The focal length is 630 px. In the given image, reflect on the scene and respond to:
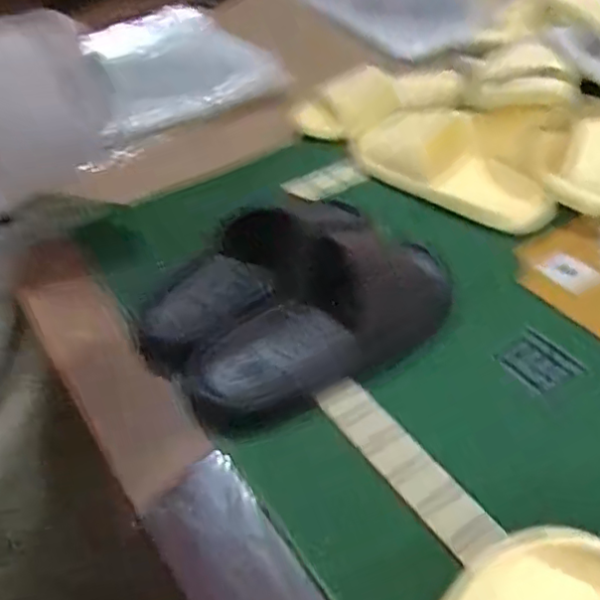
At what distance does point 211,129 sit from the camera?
88.0 cm

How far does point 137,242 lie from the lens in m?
0.819

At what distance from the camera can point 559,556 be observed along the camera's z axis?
0.375 meters

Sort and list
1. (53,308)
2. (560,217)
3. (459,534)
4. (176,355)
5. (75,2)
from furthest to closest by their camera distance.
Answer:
(75,2)
(560,217)
(53,308)
(176,355)
(459,534)

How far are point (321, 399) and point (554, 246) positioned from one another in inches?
12.41

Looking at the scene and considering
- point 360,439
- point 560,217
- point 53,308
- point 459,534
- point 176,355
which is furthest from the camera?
point 560,217

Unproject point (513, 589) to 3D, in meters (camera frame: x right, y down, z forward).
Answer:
(0.126, 0.172, 0.371)

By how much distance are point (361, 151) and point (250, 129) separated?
0.210 meters

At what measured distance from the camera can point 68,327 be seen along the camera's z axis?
602mm

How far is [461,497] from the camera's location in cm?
45.1

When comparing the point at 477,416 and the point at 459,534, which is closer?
the point at 459,534

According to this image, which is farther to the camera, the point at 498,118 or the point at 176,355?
the point at 498,118

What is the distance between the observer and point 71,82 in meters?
0.687

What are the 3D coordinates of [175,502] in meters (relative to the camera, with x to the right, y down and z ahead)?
(-0.092, 0.150, 0.463)

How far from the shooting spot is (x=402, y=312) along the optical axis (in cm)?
56.2

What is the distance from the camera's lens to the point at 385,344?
55.0cm

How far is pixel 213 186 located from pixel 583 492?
52.4 cm

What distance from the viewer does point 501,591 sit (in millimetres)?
372

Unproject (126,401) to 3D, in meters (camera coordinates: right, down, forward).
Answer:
(-0.158, 0.093, 0.569)

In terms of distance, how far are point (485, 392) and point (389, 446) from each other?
111 millimetres

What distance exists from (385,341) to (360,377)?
0.140 ft

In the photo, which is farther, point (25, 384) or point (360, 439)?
point (25, 384)

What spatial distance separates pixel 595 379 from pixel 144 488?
39.3cm
